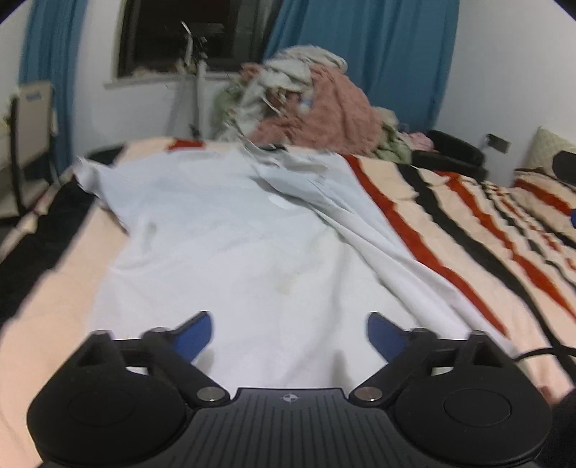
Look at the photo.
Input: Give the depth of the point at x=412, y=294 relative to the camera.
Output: 27.2 centimetres
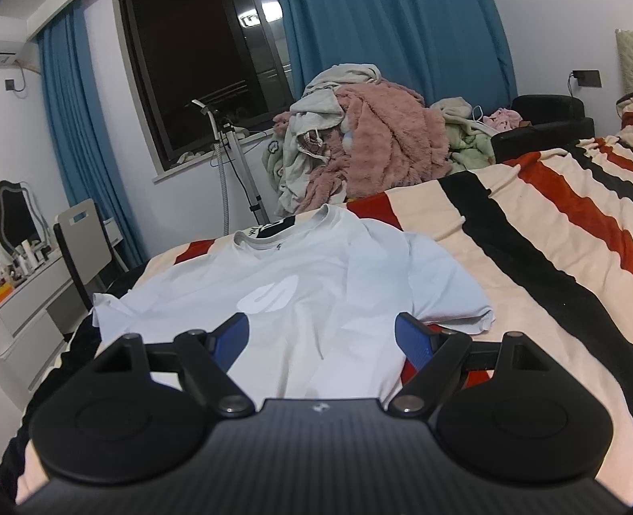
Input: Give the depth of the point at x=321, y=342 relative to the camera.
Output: 30.3 centimetres
